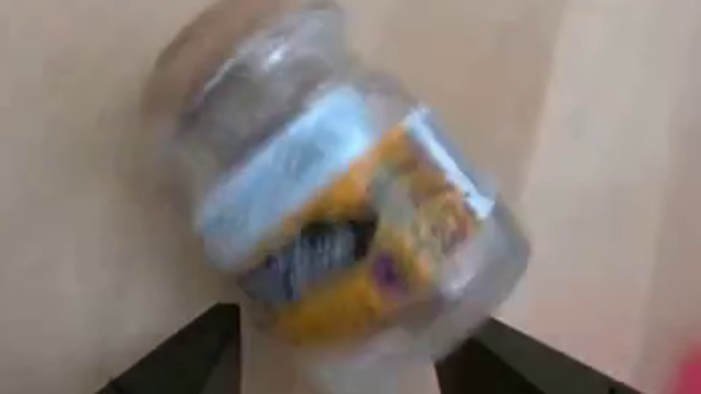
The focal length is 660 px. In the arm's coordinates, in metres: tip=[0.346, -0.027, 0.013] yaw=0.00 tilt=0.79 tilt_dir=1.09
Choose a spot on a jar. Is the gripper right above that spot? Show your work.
Jar: pixel (334, 259)
Going straight down, the gripper lands at: (335, 326)
Offset right in the picture ~ -0.009 m
Offset up in the picture ~ 0.007 m
Picture right, in the arm's axes = (cos(yaw), sin(yaw)) = (cos(0.00), sin(0.00)) = (1.000, 0.000)
Picture up, in the arm's axes = (-sin(yaw), cos(yaw)) = (0.000, 1.000)
Move = offset right * picture right + offset up * picture up = -0.009 * (1.000, 0.000) + 0.007 * (0.000, 1.000) = (-0.009, 0.007) m
Target = tip + move = (0.346, -0.027) + (-0.009, 0.007) = (0.337, -0.020) m
Distance to move = sqrt((-0.009)**2 + 0.007**2) = 0.011 m
Lined up (within 0.02 m)? 0.011 < 0.02, so yes
